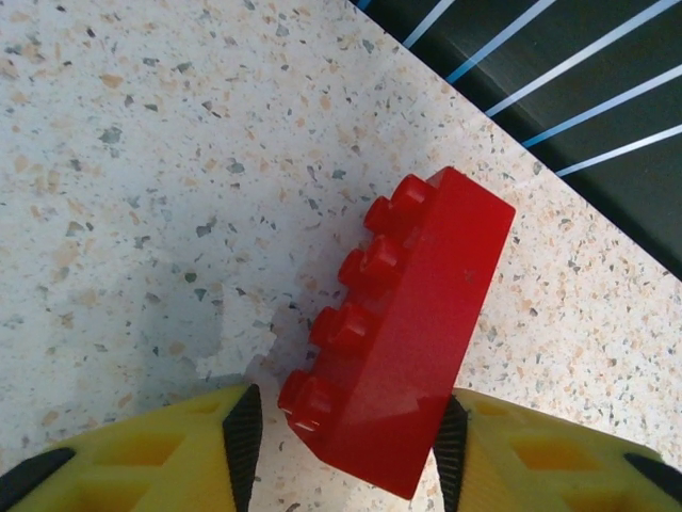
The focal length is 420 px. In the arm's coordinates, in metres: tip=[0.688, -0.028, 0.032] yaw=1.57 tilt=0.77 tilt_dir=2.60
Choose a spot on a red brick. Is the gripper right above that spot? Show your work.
Red brick: pixel (410, 331)
Where the gripper would land: (346, 407)
Error right in the picture ≈ 0.007 m
Error up in the picture ≈ 0.017 m
Picture right, in the arm's axes = (cos(yaw), sin(yaw)) = (cos(1.57), sin(1.57)) = (0.001, 1.000)
Picture up, in the arm's axes = (-sin(yaw), cos(yaw)) = (-1.000, 0.001)
Move = error right × picture right + error up × picture up = 0.007 × (0.001, 1.000) + 0.017 × (-1.000, 0.001) = (-0.017, 0.007) m
Target = tip + move = (0.688, -0.028) + (-0.017, 0.007) = (0.671, -0.021) m
Length of the move = √((-0.017)² + 0.007²) = 0.018 m
Lined up (within 0.02 m)? 0.018 < 0.02, so yes
